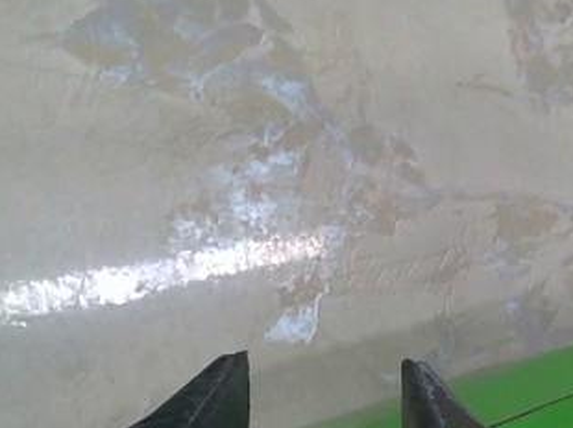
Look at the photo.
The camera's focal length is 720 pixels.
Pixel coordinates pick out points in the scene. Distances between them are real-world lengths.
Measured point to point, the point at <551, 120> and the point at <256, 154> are 17.2 cm apart.
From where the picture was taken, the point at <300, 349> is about 28.8 cm away.
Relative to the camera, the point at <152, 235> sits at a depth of 27.9 cm.
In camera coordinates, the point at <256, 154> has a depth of 30.4 cm.
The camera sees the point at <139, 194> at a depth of 28.1 cm.
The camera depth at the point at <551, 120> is 37.6 cm.
